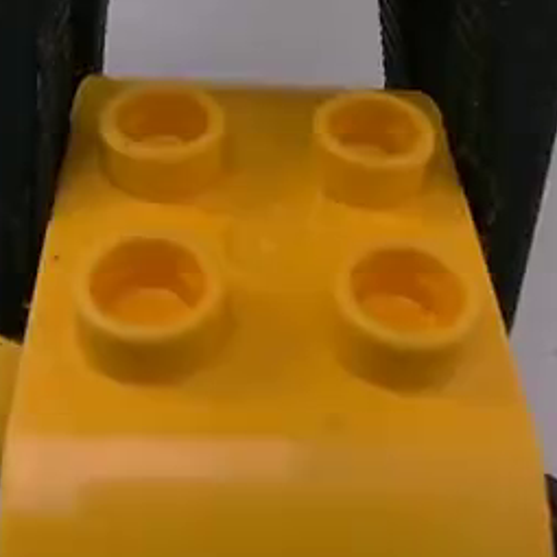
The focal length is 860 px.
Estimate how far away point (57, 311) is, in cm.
6.2
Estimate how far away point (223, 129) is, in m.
0.072
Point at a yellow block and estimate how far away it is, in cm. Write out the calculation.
Position in the image: (274, 510)
Edges: (12, 403), (523, 403)
Size in pixels = 523 − 12 = 511 px
Real size ≈ 3.5 cm
Distance = focal length × real size / size in pixels = 860 × 3.5 / 511 = 5.9 cm
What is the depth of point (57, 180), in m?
0.071
